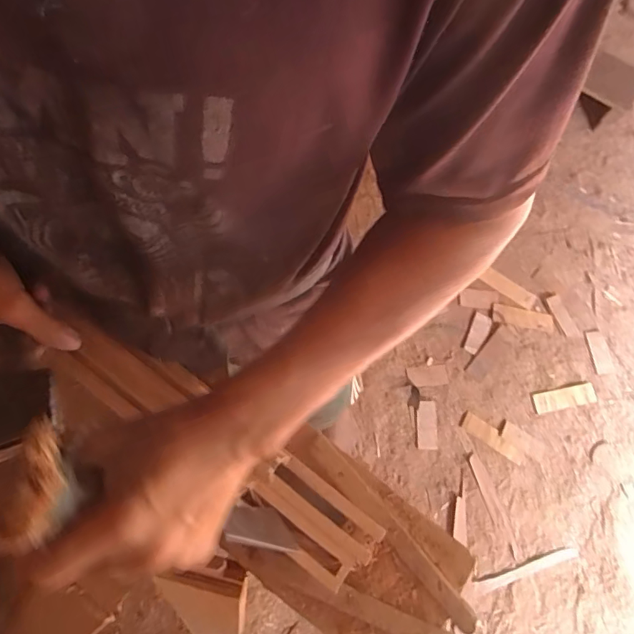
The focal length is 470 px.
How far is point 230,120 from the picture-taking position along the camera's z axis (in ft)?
0.597

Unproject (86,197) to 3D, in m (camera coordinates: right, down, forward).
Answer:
(-0.123, -0.064, 0.245)

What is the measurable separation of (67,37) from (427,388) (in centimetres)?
128.4

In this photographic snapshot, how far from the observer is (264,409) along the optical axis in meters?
0.295

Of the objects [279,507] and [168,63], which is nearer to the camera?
[168,63]

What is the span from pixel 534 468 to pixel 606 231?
0.830m

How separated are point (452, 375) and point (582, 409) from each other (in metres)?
0.376

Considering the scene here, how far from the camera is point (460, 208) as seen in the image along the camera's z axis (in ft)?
0.920

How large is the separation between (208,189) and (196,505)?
180mm

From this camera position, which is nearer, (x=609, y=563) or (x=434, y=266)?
(x=434, y=266)

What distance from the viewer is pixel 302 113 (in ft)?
0.628

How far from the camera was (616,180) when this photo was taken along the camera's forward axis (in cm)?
162.5

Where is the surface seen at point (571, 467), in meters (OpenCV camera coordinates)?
(0.685, 0.403, 1.300)

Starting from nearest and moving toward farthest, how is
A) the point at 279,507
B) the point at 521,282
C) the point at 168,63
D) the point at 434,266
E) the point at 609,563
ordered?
the point at 168,63
the point at 434,266
the point at 279,507
the point at 609,563
the point at 521,282

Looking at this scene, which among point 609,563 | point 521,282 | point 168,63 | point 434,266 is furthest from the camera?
point 521,282

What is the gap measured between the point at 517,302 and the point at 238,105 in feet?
4.694

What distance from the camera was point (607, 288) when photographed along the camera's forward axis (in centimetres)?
150.1

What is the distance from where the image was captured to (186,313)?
0.334 metres

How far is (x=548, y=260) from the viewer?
151.7 cm

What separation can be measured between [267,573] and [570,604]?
40.79 inches

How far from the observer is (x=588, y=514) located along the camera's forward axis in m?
1.262

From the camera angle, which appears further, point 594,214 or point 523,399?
point 594,214

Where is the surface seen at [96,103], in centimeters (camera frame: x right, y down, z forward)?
(-8.4, -8.1, 17.3)
